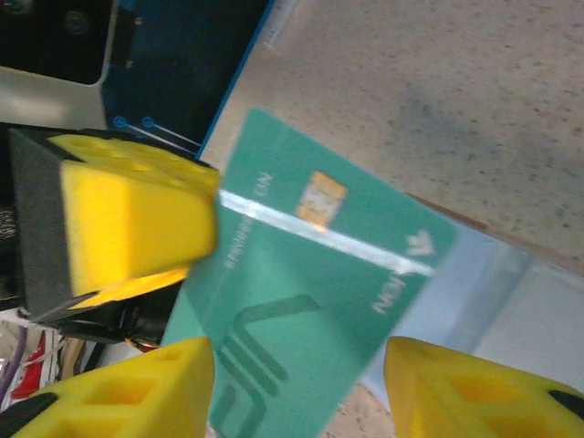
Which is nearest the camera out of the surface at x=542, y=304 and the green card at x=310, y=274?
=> the green card at x=310, y=274
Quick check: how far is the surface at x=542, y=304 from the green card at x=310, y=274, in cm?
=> 10.8 cm
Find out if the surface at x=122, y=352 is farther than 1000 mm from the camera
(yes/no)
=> no
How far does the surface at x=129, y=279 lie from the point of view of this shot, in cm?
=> 8.8 cm
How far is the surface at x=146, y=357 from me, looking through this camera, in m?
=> 0.078 m
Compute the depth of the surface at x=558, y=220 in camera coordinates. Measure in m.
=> 0.149 m
